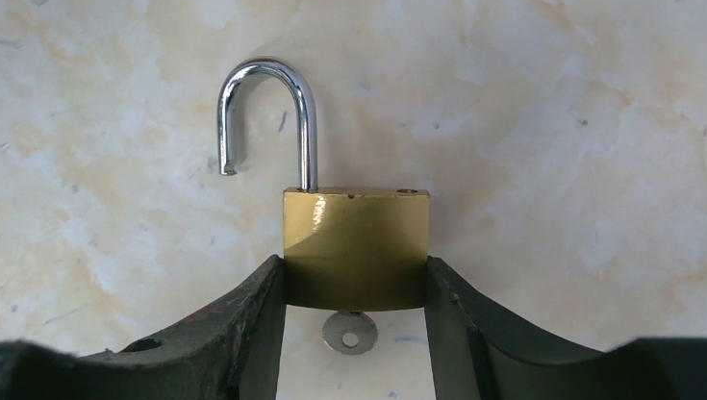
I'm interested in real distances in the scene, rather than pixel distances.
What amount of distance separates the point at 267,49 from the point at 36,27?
82 millimetres

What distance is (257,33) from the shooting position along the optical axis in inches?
5.84

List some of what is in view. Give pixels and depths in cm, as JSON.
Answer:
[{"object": "silver key", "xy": [348, 333], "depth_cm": 16.0}, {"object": "brass padlock", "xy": [357, 243], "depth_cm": 13.0}]

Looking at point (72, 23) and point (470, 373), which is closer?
point (470, 373)

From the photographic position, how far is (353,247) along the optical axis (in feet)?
0.427

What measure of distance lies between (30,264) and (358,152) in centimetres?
14.0

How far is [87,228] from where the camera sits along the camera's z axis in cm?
16.7

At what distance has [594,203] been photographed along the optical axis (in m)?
0.156

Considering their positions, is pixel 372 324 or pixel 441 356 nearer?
pixel 441 356

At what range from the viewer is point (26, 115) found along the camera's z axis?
158mm

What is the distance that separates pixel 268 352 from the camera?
105 mm

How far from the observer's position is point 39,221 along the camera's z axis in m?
0.168

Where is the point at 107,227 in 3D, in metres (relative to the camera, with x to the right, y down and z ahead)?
(-0.097, 0.011, 0.167)

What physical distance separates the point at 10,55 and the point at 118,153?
4.9cm

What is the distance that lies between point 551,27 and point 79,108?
17.3cm

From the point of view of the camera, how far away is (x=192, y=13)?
148mm

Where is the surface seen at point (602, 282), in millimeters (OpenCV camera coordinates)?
(102, 34, 163)

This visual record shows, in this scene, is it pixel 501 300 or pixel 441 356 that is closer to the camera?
pixel 441 356
